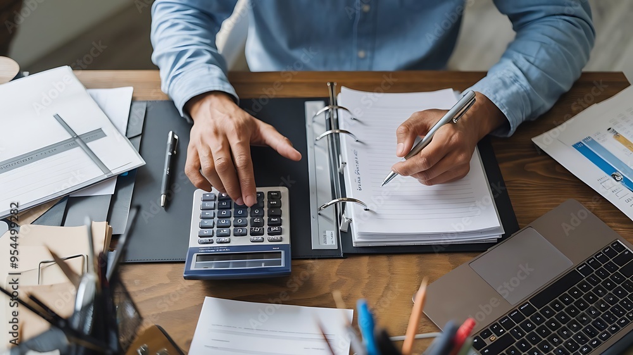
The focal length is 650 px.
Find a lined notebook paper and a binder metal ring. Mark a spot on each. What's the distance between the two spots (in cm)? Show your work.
Lined notebook paper: pixel (407, 193), depth ≈ 73.5 cm
Binder metal ring: pixel (344, 200), depth ≈ 70.6 cm
Gap in the image plane ≈ 7.3 cm
Depth gap = 73.5 - 70.6 = 2.9 cm
Straight-line distance = sqrt(gap in the image plane^2 + depth gap^2) = sqrt(7.3^2 + 2.9^2) = 7.9 cm
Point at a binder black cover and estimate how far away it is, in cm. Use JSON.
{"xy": [268, 171], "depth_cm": 76.9}
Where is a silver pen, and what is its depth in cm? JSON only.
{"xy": [442, 121], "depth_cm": 73.1}
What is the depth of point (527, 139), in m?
0.824
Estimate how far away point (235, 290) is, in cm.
67.6
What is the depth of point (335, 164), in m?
0.772
